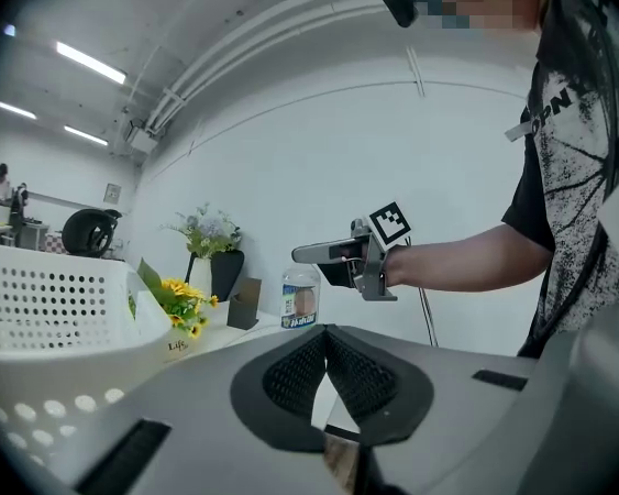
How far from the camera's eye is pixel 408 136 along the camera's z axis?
0.677 m

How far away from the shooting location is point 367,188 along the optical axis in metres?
0.757

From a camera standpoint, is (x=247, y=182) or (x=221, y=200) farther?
(x=221, y=200)

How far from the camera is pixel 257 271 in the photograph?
1019 mm

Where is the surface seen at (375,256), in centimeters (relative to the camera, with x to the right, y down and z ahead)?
(9.7, 1.4, 23.2)

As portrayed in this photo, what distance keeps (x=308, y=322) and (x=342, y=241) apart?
0.460 feet

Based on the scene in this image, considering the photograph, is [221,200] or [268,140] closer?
[268,140]

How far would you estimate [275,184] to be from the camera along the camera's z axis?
1.023m

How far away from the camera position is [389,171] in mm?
714

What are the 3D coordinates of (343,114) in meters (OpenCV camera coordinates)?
(0.198, -0.826, 0.854)

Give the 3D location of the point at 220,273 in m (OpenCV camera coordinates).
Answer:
(-0.529, 0.153, 0.931)

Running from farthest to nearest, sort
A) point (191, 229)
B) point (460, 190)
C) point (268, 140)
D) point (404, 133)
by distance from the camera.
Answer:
point (268, 140), point (404, 133), point (460, 190), point (191, 229)

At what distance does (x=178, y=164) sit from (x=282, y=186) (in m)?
2.135

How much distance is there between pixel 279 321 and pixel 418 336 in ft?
1.946

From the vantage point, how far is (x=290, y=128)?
1.026m

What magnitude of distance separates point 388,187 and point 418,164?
0.194m

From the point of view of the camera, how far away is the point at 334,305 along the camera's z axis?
30.62 inches

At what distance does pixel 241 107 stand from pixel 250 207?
127.0 cm

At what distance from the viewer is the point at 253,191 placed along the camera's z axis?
110.7 centimetres

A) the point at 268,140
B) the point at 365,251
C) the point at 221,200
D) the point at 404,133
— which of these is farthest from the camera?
the point at 221,200

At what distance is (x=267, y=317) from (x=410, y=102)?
4.436ft

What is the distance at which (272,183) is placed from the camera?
3.401 ft

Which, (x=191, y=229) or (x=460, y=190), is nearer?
(x=191, y=229)
